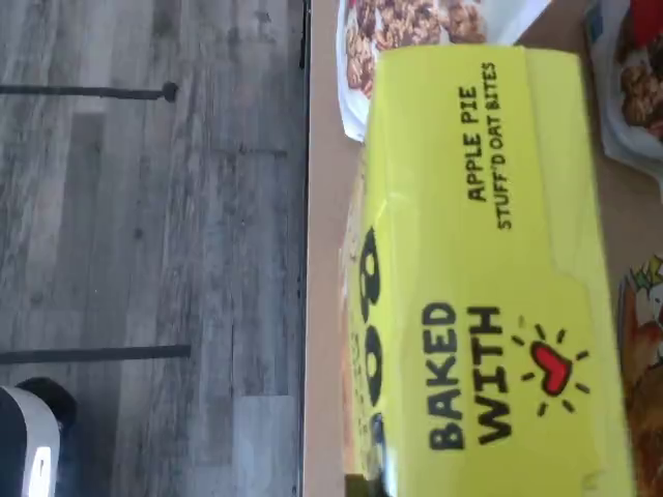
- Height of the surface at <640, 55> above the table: 43 mm
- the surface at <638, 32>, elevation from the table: 44 mm
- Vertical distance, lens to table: 275 mm
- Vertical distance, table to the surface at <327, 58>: 0 mm
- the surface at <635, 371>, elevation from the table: 44 mm
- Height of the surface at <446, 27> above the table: 98 mm
